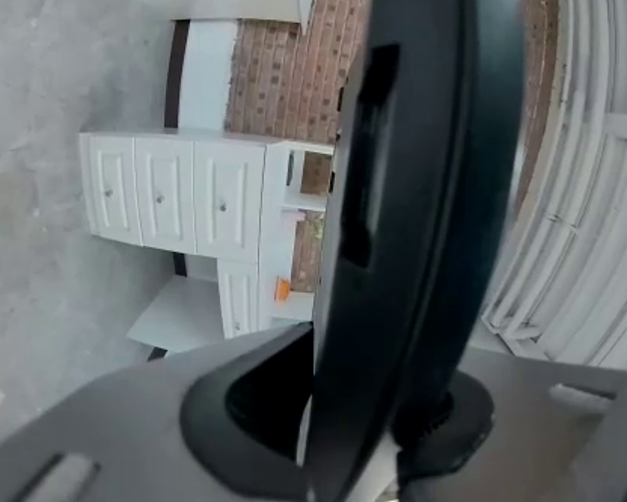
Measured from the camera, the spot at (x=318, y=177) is 4.2 feet away.
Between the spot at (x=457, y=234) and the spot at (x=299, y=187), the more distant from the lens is the spot at (x=299, y=187).
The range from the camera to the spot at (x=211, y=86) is 3.2 feet.
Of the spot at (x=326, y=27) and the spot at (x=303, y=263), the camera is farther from the spot at (x=303, y=263).
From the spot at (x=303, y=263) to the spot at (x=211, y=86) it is 4.0 feet.
